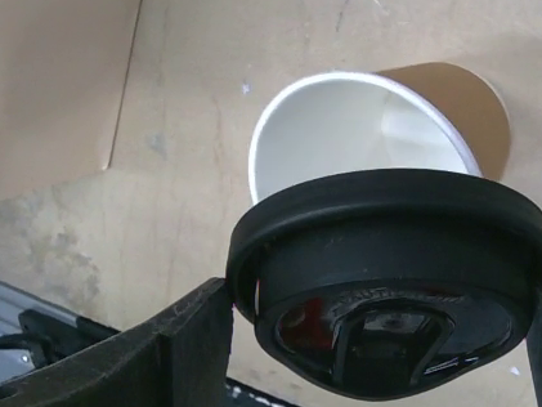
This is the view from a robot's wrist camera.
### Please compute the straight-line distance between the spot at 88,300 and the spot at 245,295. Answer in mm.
392 mm

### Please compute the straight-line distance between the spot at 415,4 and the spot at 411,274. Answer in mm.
167 mm

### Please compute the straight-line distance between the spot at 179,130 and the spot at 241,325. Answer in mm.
140 mm

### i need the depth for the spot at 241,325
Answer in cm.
40.1 cm

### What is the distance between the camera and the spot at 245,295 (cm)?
14.3 cm

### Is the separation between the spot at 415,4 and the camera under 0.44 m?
yes

